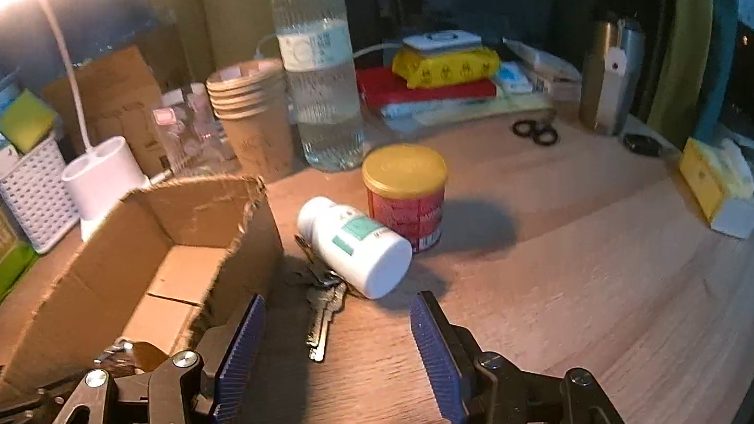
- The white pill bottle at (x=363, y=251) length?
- 8.3 cm
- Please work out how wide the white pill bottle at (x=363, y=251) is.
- 3.9 cm
